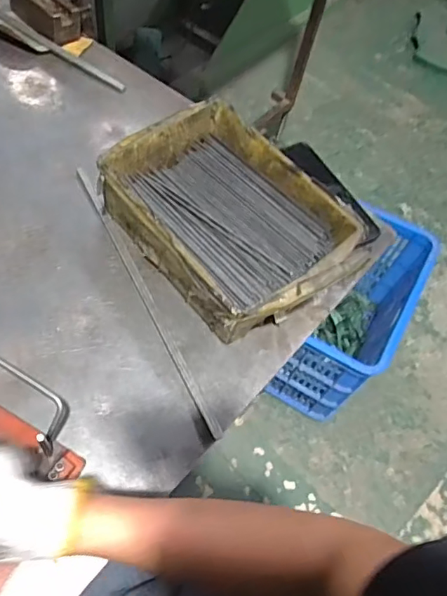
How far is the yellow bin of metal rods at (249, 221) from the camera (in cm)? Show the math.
Endpoints: (145, 128), (303, 304)
True span ≈ 25.8 cm
Span in pixels = √((303 − 145)² + (304 − 128)²) = 237 px
Focal length ≈ 520 px
Depth = focal length × true span ÷ span in pixels = 520 × 25.8 ÷ 237 = 56.6 cm
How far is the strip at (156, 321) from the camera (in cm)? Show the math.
Endpoints: (77, 167), (218, 439)
True span ≈ 33.0 cm
Span in pixels = √((218 − 77)² + (439 − 167)²) = 306 px
Depth = focal length × true span ÷ span in pixels = 520 × 33.0 ÷ 306 = 56.1 cm
